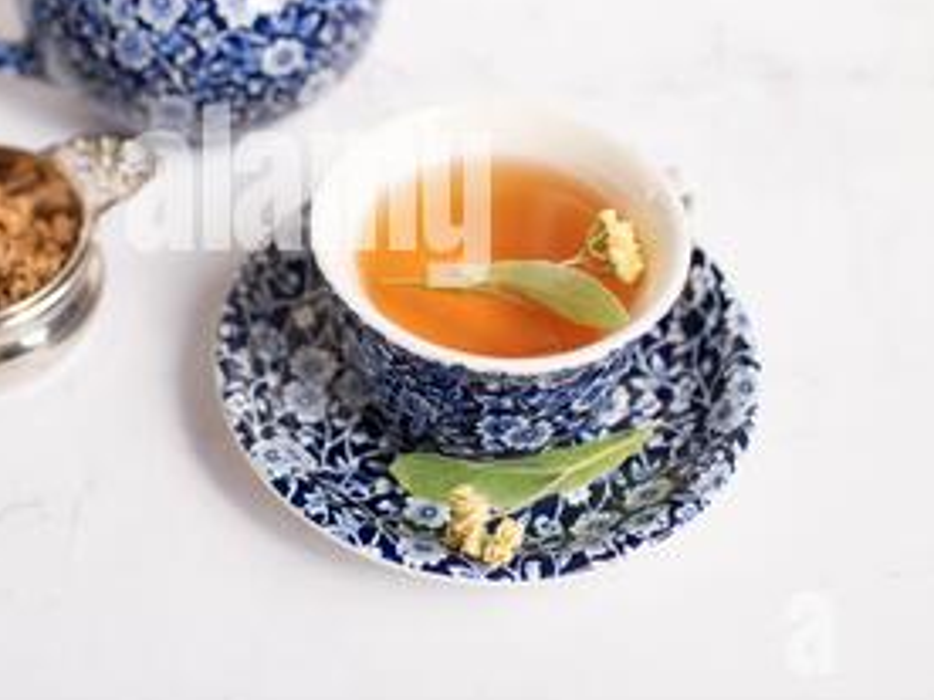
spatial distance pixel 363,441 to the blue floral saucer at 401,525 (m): 0.034
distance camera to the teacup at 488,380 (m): 0.561
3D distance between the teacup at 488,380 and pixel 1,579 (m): 0.143
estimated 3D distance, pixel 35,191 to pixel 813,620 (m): 0.252
